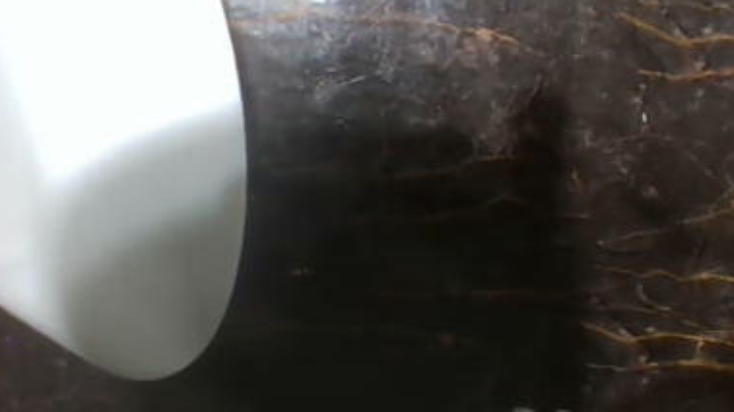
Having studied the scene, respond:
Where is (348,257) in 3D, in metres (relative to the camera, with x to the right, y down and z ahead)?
(-0.009, 0.024, 0.417)

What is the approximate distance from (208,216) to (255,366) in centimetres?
19.9

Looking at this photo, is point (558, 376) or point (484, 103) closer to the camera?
point (484, 103)

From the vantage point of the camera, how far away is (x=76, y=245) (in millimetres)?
252

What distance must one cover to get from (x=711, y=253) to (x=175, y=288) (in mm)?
286

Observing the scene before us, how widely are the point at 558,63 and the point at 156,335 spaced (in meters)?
0.227

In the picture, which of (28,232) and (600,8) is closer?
(28,232)

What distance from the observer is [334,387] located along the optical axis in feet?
1.413

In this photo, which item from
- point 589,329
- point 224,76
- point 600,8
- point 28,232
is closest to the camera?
point 224,76

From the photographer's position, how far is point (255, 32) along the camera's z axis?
0.390 metres

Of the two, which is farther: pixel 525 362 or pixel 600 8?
pixel 525 362

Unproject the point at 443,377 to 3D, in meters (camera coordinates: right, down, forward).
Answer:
(0.038, 0.086, 0.434)

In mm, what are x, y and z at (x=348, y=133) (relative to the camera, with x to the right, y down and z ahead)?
(-8, -33, 403)

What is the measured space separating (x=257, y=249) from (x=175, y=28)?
19.5 centimetres

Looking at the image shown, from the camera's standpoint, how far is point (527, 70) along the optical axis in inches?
15.86

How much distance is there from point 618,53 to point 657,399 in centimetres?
17.8

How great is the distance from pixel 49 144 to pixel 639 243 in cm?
28.9

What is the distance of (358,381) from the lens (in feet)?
1.415

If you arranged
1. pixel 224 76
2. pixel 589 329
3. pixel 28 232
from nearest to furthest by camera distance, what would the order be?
1. pixel 224 76
2. pixel 28 232
3. pixel 589 329

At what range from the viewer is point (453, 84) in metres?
0.402

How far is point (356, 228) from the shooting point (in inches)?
16.28

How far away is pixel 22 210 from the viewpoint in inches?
10.18

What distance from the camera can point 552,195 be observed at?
1.370ft
